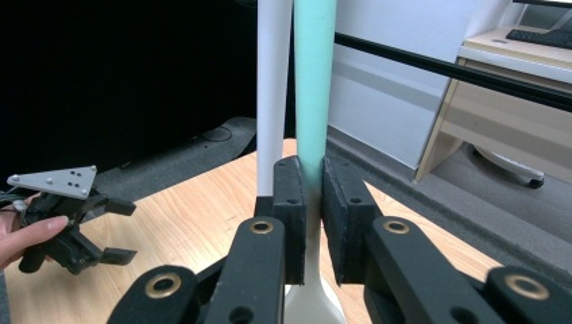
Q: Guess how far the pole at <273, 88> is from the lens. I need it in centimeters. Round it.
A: 18 cm
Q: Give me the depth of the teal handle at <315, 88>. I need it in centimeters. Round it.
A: 9 cm
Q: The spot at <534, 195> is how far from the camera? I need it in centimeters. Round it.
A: 158 cm
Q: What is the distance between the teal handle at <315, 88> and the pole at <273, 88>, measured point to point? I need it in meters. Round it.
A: 0.10 m
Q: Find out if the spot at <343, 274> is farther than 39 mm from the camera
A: Yes
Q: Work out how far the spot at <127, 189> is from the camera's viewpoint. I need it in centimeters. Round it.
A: 144 cm
